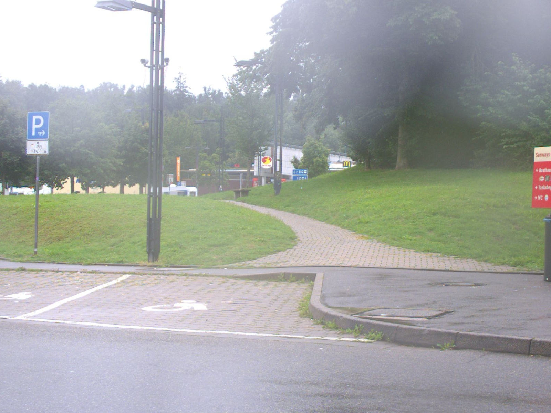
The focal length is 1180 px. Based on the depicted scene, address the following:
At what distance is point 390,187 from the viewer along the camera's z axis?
128 feet

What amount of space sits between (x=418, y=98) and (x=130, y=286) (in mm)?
28562

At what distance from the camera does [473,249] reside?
924 inches

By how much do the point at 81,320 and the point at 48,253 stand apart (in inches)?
446

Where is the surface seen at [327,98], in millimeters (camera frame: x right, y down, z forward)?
(2471, -5069, 56077)

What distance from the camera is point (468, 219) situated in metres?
28.5

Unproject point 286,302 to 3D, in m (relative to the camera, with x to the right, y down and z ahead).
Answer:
(0.15, 1.31, 16.34)

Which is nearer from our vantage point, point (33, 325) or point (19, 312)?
point (33, 325)

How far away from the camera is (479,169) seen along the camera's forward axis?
4296cm

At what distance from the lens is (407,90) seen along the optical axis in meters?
48.3

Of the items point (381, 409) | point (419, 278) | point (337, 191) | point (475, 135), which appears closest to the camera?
point (381, 409)

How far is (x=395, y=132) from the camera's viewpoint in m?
50.7

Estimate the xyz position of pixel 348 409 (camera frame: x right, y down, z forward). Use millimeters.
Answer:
(513, 1415, 8312)

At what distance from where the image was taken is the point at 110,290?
18.3m

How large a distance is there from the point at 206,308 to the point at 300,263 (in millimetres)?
6221

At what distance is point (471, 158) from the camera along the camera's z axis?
49249mm

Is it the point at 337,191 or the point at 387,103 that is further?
the point at 387,103

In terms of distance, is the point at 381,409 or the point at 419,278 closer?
the point at 381,409

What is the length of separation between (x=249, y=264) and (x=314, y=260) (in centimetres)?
128

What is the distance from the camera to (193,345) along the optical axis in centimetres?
1198

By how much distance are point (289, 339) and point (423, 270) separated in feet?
25.5

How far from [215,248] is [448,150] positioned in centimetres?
2678

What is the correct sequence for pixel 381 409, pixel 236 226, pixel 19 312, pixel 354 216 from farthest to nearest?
pixel 354 216, pixel 236 226, pixel 19 312, pixel 381 409
